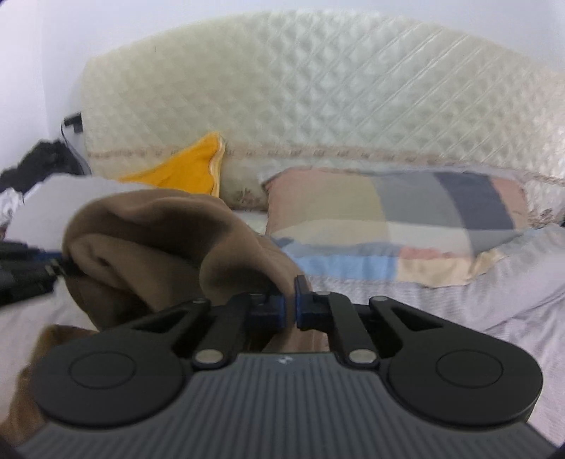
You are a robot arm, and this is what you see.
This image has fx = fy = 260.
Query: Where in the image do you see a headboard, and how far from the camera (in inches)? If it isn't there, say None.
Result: (317,98), 22.9 in
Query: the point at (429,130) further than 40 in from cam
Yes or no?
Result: no
